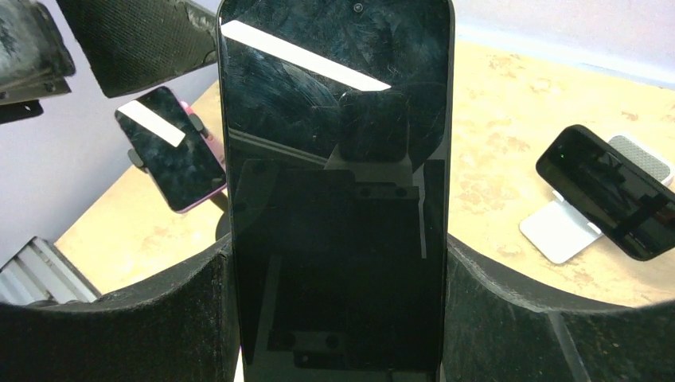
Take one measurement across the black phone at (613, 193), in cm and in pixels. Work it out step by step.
Real size ≈ 7.5 cm
Opposite edges: (590, 221), (637, 166)
Apparent size = sqrt((637 - 590)^2 + (221 - 166)^2) = 72 px
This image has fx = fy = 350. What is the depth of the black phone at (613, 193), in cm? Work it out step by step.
Depth = focal length * real size / apparent size = 350 * 7.5 / 72 = 36.5 cm
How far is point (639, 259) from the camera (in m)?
0.353
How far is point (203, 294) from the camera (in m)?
0.092
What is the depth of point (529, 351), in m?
0.065
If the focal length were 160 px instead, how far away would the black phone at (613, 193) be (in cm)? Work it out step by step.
Depth = focal length * real size / apparent size = 160 * 7.5 / 72 = 16.7 cm
